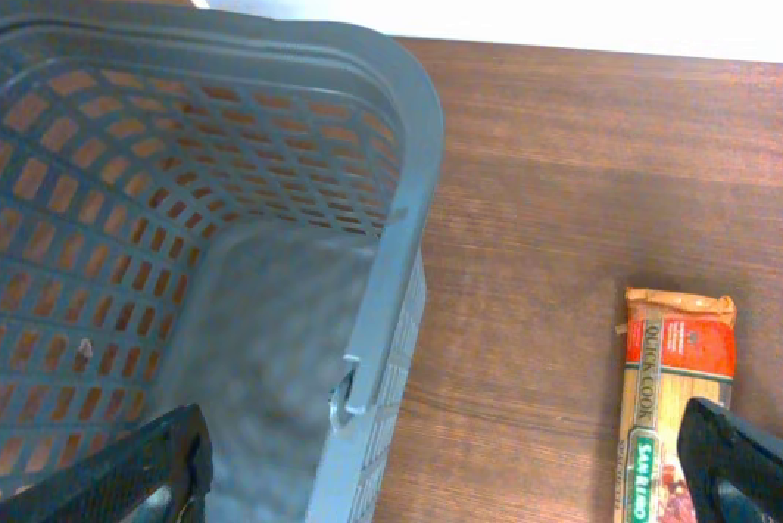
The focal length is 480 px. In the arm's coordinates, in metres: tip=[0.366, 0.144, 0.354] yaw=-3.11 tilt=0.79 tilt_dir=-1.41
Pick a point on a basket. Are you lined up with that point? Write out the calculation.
Basket: at (208, 145)
Going straight down, the gripper lands at: (494, 421)
Error right in the image ≈ -0.204 m
Error up in the image ≈ 0.194 m
Image right, in the arm's axes = (cos(yaw), sin(yaw)) = (cos(-3.11), sin(-3.11)) = (-1.000, -0.032)
Image up, in the arm's axes = (-sin(yaw), cos(yaw)) = (0.032, -1.000)
Move = error right · image right + error up · image up = -0.204 · (-1.000, -0.032) + 0.194 · (0.032, -1.000) = (0.210, -0.187) m
Goal = tip + move = (0.366, 0.144) + (0.210, -0.187) = (0.576, -0.043) m
Length of the move = √(0.210² + (-0.187)²) = 0.281 m
Lined up (within 0.02 m)? 0.281 ≥ 0.02, so no
